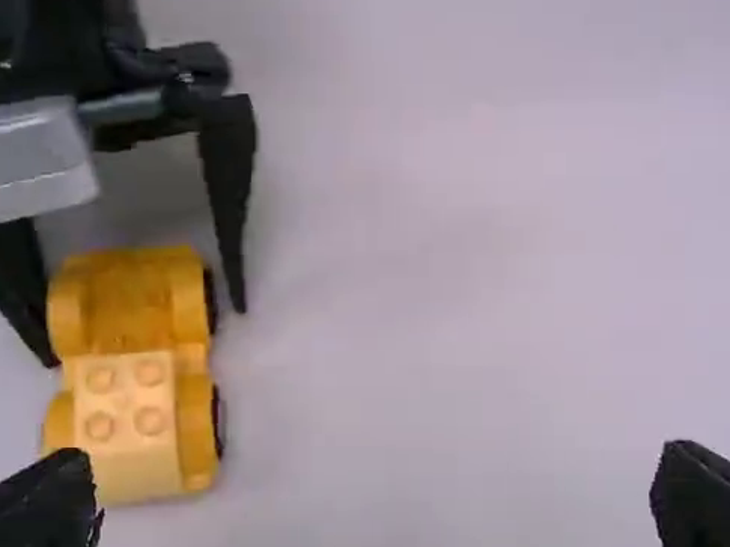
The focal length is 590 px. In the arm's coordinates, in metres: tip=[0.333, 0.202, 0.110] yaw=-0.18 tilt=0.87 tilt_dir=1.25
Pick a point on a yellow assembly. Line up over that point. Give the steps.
Yellow assembly: pixel (136, 404)
Where the gripper would land: (318, 499)
Offset right in the picture ≈ -0.063 m
Offset up in the picture ≈ 0.028 m
Picture right, in the arm's axes = (cos(yaw), sin(yaw)) = (cos(-0.18), sin(-0.18)) = (0.984, -0.179)
Picture up, in the arm's axes = (-sin(yaw), cos(yaw)) = (0.179, 0.984)
Move = offset right · picture right + offset up · picture up = -0.063 · (0.984, -0.179) + 0.028 · (0.179, 0.984) = (-0.057, 0.039) m
Target = tip + move = (0.333, 0.202) + (-0.057, 0.039) = (0.276, 0.241) m
Length of the move = √((-0.057)² + 0.039²) = 0.069 m
Lined up before the move (within 0.02 m)? 0.069 ≥ 0.02, so no
